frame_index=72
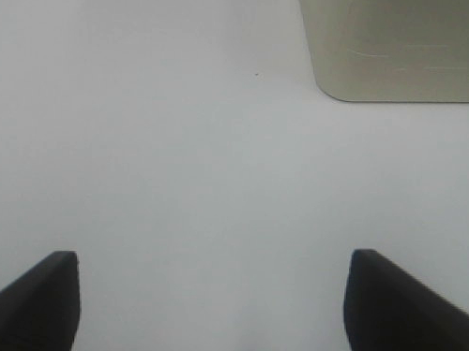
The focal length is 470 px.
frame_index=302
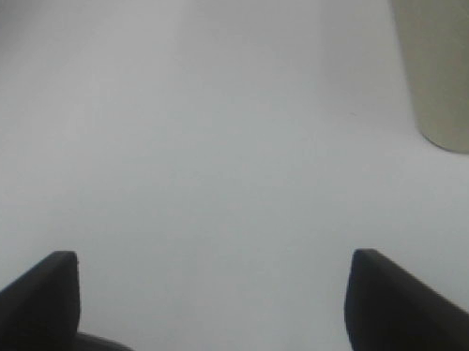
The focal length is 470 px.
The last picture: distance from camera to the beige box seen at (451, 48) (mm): 353
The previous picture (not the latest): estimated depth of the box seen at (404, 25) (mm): 352
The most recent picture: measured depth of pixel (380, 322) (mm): 104
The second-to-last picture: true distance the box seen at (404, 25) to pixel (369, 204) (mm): 138
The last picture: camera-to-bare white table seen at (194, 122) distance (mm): 438
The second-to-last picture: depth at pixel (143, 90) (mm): 424
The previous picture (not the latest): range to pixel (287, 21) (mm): 484
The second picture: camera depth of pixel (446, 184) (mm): 400
